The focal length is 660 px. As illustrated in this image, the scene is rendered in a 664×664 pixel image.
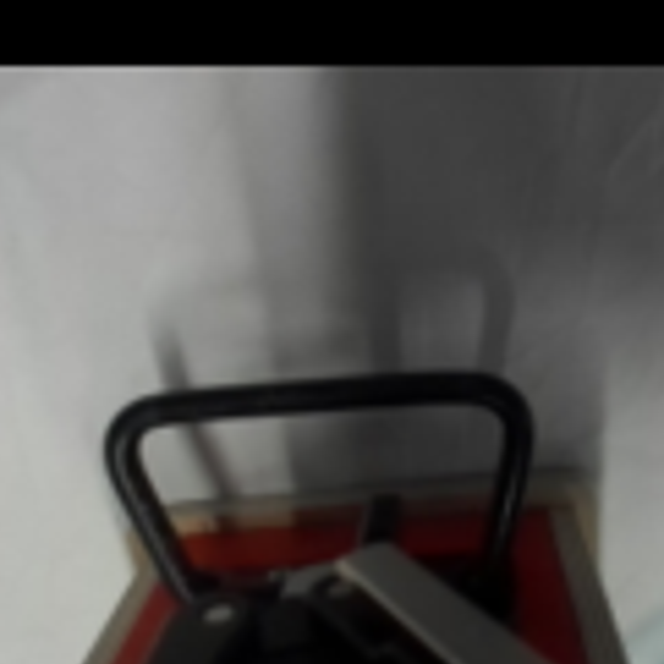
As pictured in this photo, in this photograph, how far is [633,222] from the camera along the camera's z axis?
180 mm

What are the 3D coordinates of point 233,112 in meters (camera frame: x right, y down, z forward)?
(-0.024, -0.055, 0.185)

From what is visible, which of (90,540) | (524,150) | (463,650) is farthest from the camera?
(90,540)

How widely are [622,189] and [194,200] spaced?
0.12 m

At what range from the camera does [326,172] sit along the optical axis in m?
0.19

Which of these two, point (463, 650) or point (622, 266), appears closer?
point (463, 650)

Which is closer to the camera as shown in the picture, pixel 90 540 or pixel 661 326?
pixel 661 326

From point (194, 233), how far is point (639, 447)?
15.1cm

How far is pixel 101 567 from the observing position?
0.24 metres

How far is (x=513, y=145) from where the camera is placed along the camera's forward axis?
0.584 feet

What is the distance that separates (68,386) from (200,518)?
2.25 inches

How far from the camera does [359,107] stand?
7.10 inches

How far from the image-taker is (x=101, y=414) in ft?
0.72

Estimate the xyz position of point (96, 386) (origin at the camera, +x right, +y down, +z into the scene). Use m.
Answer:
(-0.070, 0.018, 0.217)

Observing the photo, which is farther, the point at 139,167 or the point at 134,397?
the point at 134,397

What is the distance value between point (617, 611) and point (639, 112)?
6.82 inches

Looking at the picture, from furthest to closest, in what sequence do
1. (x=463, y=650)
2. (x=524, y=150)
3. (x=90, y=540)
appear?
1. (x=90, y=540)
2. (x=524, y=150)
3. (x=463, y=650)

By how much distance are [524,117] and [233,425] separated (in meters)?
0.12

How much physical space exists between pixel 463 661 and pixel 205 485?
0.520 ft

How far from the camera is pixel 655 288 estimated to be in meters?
0.18

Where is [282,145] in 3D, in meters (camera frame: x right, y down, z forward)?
(-0.012, -0.048, 0.186)

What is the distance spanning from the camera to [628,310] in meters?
0.19

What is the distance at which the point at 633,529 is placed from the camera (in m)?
0.21
